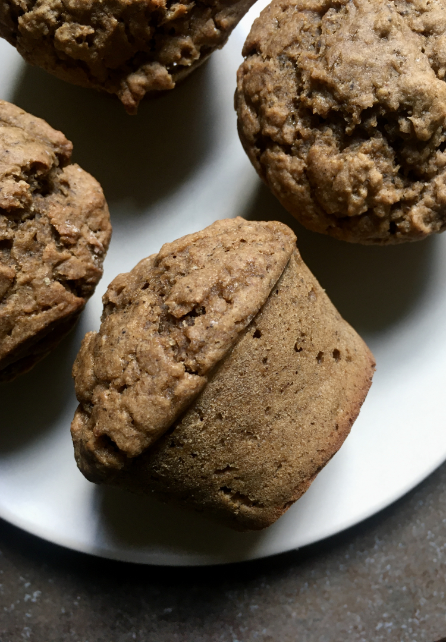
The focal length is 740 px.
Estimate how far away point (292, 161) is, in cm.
19.6
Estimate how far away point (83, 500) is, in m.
0.22
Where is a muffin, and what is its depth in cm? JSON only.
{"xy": [217, 377], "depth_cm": 17.2}
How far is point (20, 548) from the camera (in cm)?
22.9
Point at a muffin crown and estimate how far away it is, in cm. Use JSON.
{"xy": [173, 329], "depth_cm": 17.1}
